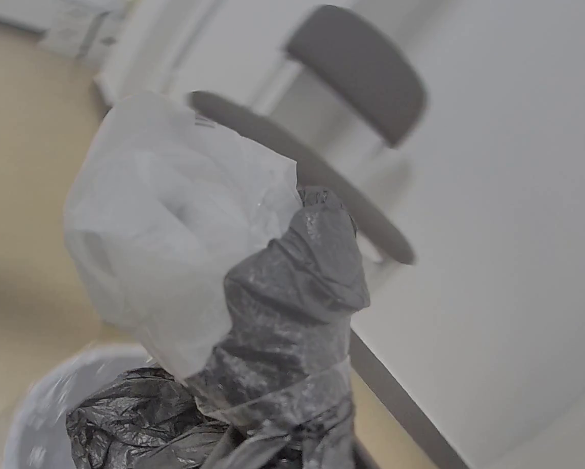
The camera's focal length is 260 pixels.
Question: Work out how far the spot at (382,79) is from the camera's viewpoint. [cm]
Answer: 60.2 centimeters, roughly.

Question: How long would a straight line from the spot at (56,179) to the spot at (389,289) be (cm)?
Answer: My estimate is 105.1 centimeters.

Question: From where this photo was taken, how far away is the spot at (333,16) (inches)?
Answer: Depth: 21.2 inches.

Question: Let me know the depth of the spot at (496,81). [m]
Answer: About 0.637 meters.

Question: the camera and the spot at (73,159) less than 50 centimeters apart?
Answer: No

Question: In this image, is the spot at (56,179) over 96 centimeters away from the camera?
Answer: No

